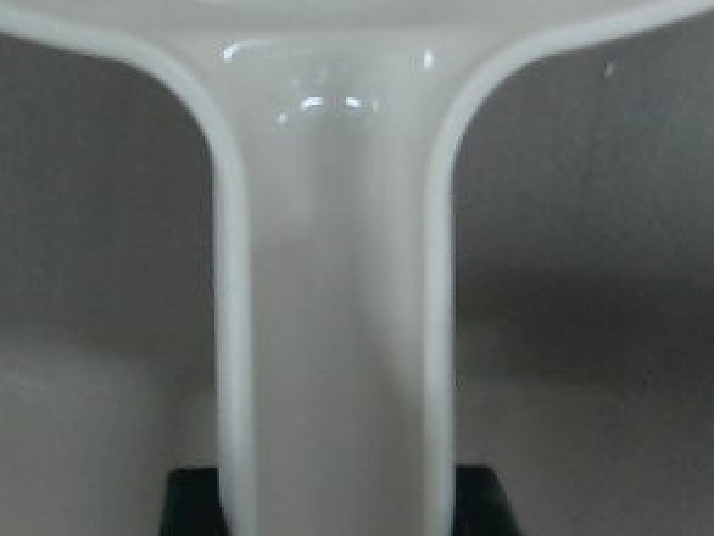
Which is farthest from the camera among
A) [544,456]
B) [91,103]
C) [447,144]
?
[544,456]

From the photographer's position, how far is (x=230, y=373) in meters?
0.147

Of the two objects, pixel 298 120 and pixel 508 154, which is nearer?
pixel 298 120

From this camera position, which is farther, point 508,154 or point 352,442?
point 508,154

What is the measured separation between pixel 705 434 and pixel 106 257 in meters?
0.119

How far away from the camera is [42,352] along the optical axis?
0.695 feet

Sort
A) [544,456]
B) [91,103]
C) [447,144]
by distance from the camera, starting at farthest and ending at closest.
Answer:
1. [544,456]
2. [91,103]
3. [447,144]

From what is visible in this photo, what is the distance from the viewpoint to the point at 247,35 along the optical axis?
15.4 centimetres

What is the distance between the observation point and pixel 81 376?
21.3 cm

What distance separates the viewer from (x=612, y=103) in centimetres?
21.1

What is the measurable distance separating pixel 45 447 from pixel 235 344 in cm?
8.5

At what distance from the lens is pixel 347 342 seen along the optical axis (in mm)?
153

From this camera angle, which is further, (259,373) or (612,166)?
(612,166)

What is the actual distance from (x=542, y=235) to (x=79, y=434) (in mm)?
95

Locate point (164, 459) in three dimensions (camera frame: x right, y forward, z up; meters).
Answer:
(-0.037, 0.218, -0.037)

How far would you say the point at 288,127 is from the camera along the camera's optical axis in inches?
6.01

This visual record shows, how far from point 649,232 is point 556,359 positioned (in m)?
0.029

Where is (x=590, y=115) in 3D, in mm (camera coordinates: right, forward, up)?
(42, 211, 28)

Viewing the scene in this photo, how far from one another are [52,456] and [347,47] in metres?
0.107

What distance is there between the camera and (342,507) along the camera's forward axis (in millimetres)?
152

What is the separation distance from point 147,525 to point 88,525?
0.037 feet

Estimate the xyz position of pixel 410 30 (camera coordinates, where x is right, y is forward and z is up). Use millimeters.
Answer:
(7, 154, 32)

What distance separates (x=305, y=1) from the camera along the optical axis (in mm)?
196
